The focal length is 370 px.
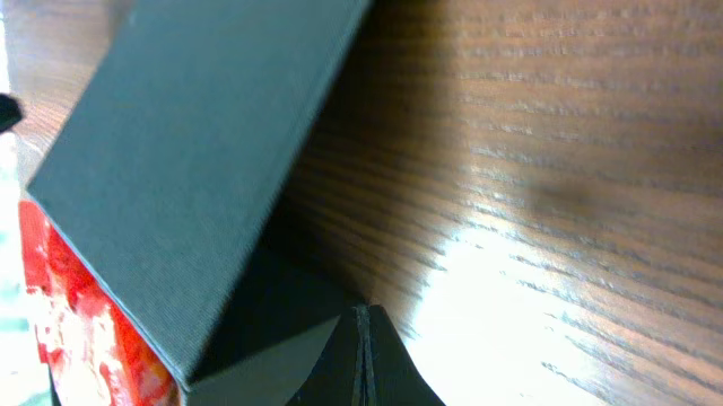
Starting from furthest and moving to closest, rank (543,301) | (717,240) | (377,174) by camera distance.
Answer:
1. (377,174)
2. (543,301)
3. (717,240)

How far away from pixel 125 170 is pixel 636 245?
7.47 inches

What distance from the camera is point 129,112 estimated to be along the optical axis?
0.18 m

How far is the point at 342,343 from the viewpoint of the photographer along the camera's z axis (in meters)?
0.07

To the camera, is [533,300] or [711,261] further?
[533,300]

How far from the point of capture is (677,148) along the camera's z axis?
0.09 meters

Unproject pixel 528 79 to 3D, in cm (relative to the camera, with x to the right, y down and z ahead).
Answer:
(5.0, -3.6, 10.8)

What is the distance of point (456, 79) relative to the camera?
4.81 inches

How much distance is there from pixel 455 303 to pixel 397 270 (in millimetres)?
27

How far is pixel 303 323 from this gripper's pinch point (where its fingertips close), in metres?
0.05

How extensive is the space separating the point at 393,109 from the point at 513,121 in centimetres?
4.5

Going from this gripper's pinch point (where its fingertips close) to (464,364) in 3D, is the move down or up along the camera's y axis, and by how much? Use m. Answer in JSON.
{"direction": "down", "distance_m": 0.025}

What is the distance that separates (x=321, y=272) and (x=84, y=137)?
0.15 m

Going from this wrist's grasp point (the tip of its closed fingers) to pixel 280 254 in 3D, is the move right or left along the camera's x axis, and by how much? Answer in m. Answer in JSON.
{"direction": "left", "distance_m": 0.041}

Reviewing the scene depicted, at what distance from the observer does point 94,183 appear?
17.0cm

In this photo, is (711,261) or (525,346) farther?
(525,346)

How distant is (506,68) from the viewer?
11.2 centimetres

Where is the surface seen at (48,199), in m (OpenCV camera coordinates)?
(-0.160, -0.001, 0.187)

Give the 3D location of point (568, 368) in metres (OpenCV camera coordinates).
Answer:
(0.064, 0.051, 0.110)

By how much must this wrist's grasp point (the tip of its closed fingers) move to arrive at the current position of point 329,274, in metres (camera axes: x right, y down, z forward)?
(-0.013, 0.000, 0.077)

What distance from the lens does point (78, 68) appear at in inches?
15.06

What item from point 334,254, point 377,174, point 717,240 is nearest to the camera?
point 717,240

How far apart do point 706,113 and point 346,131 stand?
11.2 centimetres

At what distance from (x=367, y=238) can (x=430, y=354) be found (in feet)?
0.17

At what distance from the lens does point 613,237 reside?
0.324 ft

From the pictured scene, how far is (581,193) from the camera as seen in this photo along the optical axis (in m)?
0.10
